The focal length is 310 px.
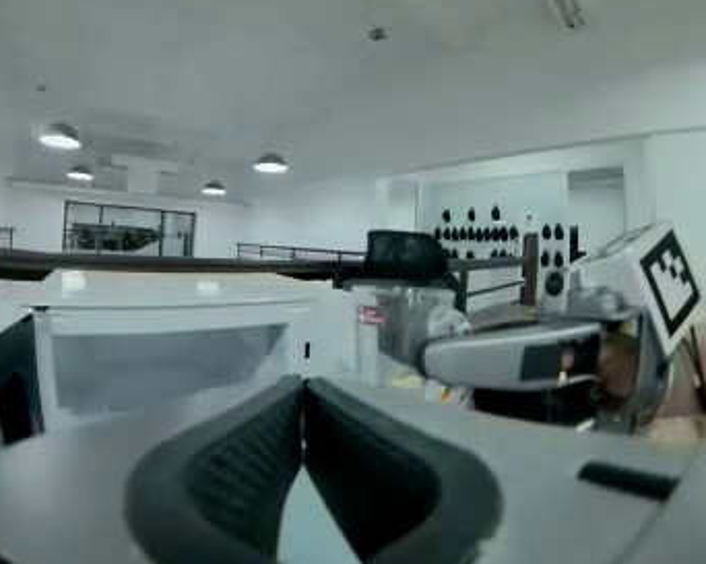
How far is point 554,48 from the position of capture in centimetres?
250.3

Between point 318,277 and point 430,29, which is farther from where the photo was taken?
point 430,29

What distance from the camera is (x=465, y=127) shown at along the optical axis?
341.8 centimetres

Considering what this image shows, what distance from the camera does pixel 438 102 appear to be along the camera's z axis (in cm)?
352.7

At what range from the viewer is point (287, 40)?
9.475ft

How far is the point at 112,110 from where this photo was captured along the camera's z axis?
3605mm

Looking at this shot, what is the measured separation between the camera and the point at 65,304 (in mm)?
225

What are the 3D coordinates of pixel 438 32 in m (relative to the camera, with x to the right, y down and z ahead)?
(1.063, -2.732, 2.776)

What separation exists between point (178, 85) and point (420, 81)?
3459 mm

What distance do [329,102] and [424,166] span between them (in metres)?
1.96

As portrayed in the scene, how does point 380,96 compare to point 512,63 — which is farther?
point 380,96

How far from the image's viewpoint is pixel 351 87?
13.533ft

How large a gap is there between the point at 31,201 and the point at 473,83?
8.13 m

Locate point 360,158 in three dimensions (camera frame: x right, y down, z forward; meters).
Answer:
(0.141, -1.876, 4.490)

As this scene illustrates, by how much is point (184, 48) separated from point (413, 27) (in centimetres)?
277.8

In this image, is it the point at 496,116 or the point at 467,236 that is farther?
the point at 467,236

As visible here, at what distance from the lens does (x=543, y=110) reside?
2.80 metres
